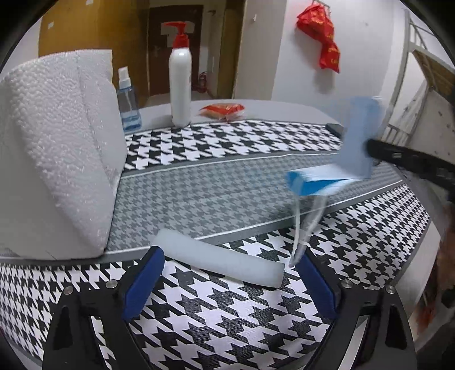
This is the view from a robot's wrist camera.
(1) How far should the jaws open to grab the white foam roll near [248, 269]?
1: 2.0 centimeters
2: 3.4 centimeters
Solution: 1: 2.0 centimeters
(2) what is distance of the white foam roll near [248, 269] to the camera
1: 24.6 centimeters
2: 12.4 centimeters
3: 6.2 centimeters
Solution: 2: 12.4 centimeters
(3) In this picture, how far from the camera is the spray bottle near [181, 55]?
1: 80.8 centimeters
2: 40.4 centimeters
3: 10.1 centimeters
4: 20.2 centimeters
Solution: 4: 20.2 centimeters
